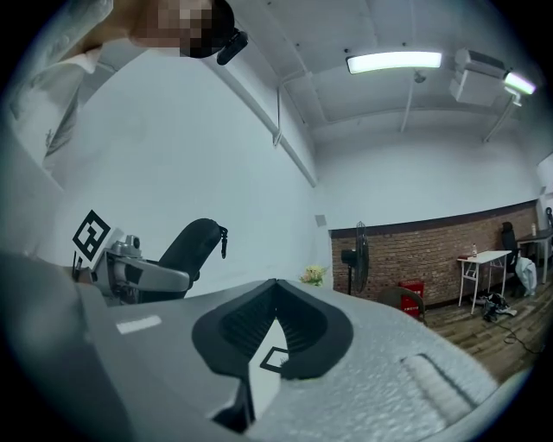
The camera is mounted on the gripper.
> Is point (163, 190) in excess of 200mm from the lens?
Yes
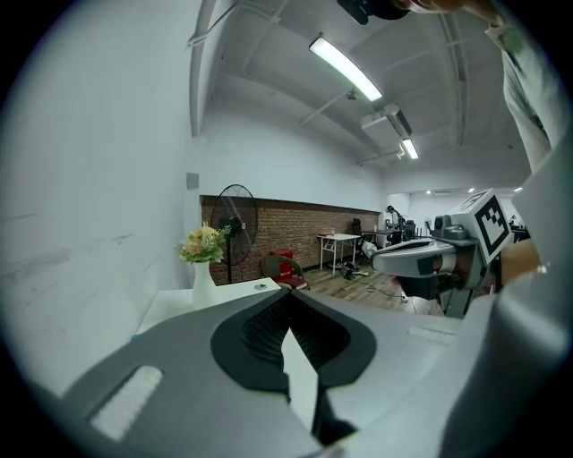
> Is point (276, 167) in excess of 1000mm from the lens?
Yes
